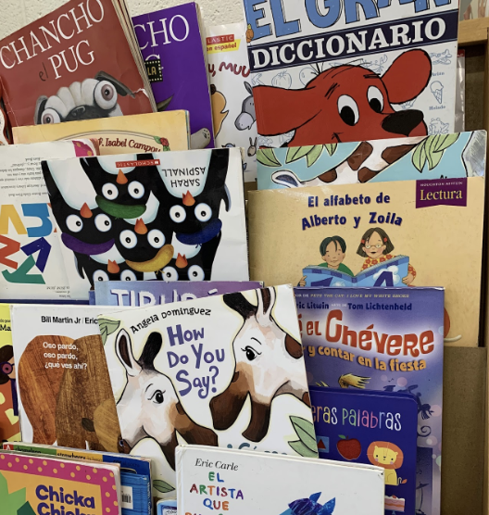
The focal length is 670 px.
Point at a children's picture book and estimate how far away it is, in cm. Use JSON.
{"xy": [377, 240], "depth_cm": 69.8}
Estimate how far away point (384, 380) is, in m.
0.680
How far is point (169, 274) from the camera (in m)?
0.739
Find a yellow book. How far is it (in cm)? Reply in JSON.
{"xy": [117, 132], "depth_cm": 76.8}
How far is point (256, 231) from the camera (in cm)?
74.1
